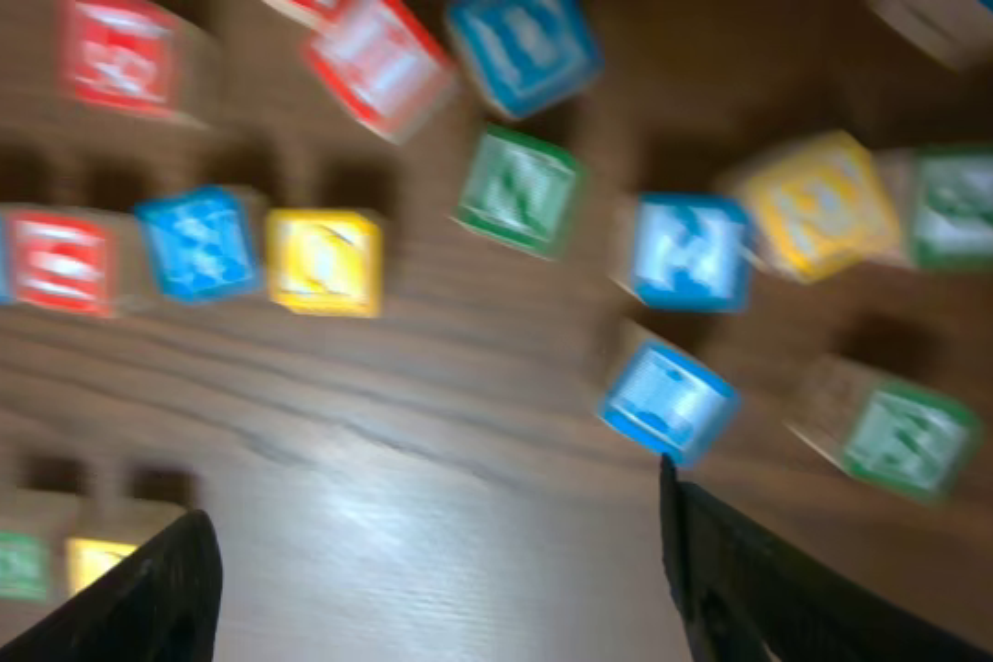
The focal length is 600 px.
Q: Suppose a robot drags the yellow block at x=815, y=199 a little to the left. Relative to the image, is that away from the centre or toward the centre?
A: Toward the centre.
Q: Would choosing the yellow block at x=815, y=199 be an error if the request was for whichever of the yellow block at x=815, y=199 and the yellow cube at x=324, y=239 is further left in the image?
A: Yes.
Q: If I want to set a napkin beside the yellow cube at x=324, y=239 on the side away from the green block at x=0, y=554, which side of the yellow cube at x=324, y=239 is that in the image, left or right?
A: Right.
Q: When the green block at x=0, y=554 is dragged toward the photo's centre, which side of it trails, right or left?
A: Left.
